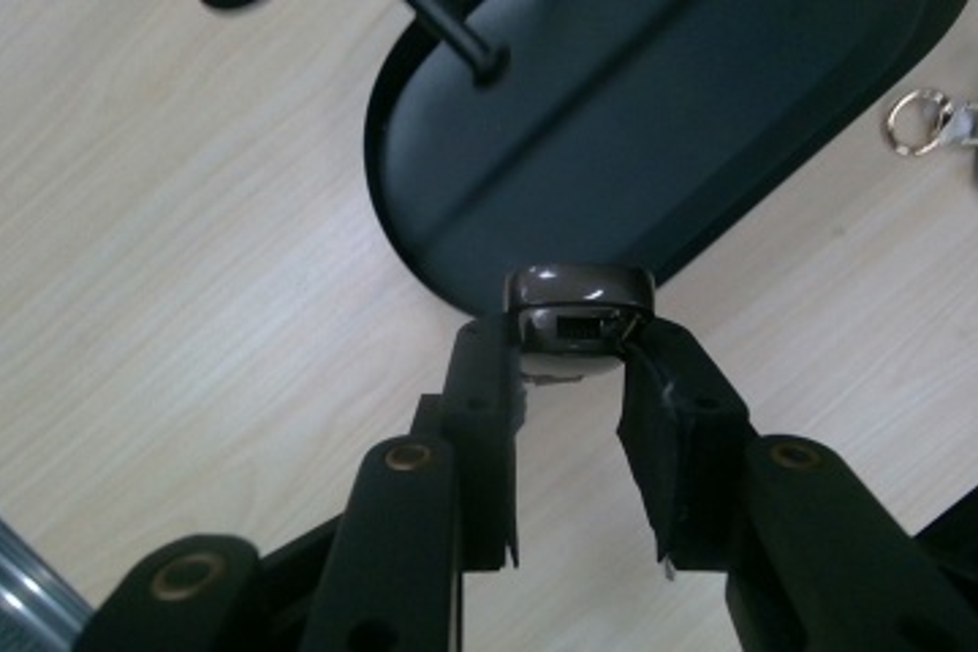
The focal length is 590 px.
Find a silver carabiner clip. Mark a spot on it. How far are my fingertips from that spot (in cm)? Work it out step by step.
Where the fingertips would meet: at (567, 360), depth ~ 11.2 cm
Silver carabiner clip: at (954, 120), depth ~ 26.9 cm
Forward = object depth - fingertip depth = 26.9 - 11.2 = 15.7 cm
Right of the fingertips ~ 19.5 cm
Down from the fingertips ~ -10.1 cm
Total distance = sqrt(forward**2 + right**2 + down**2) = sqrt(15.7**2 + 19.5**2 + (-10.1)**2) = 27.0 cm
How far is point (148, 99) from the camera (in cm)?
26.9
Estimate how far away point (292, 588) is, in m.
0.07
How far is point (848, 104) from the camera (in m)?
0.27
